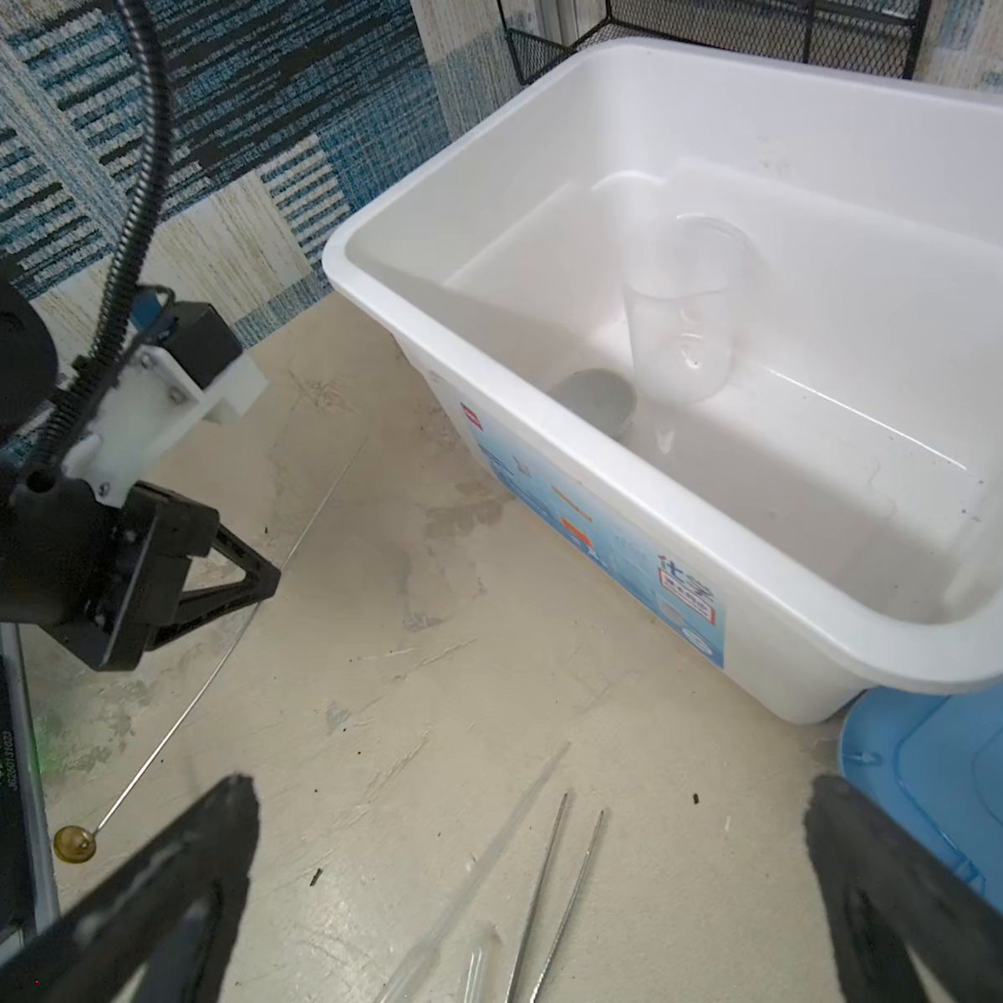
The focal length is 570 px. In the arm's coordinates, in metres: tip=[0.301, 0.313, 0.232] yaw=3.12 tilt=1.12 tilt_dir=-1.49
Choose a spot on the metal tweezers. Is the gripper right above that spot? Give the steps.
Metal tweezers: pixel (537, 893)
Where the gripper would land: (626, 898)
Gap right in the image ≈ -0.043 m
Gap up in the image ≈ 0.002 m
Image right, in the arm's axes = (cos(yaw), sin(yaw)) = (cos(3.12), sin(3.12)) = (-1.000, 0.022)
Image up, in the arm's axes = (-sin(yaw), cos(yaw)) = (-0.022, -1.000)
Move = gap right · image right + gap up · image up = -0.043 · (-1.000, 0.022) + 0.002 · (-0.022, -1.000) = (0.043, -0.003) m
New position = tip + move = (0.301, 0.313) + (0.043, -0.003) = (0.344, 0.310) m
Length of the move = √(0.043² + (-0.003)²) = 0.043 m
Lined up (within 0.02 m)? 0.043 ≥ 0.02, so no
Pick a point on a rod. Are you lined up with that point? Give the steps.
Rod: pixel (137, 778)
Where the gripper would land: (626, 898)
Gap right in the image ≈ -0.295 m
Gap up in the image ≈ 0.064 m
Image right, in the arm's axes = (cos(yaw), sin(yaw)) = (cos(3.12), sin(3.12)) = (-1.000, 0.022)
Image up, in the arm's axes = (-sin(yaw), cos(yaw)) = (-0.022, -1.000)
Move = gap right · image right + gap up · image up = -0.295 · (-1.000, 0.022) + 0.064 · (-0.022, -1.000) = (0.294, -0.070) m
New position = tip + move = (0.301, 0.313) + (0.294, -0.070) = (0.595, 0.243) m
Length of the move = √(0.294² + (-0.070)²) = 0.302 m
Lined up (within 0.02 m)? 0.302 ≥ 0.02, so no
